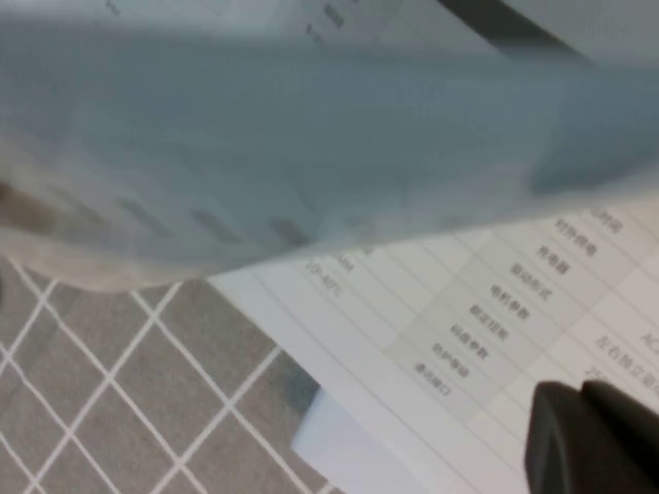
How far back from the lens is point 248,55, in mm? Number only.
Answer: 197
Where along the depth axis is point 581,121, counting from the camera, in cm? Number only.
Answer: 15.7
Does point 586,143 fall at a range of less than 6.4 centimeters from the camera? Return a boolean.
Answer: false
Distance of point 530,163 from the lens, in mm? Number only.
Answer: 163
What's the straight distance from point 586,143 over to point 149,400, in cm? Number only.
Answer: 19.2
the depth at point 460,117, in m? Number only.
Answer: 0.169
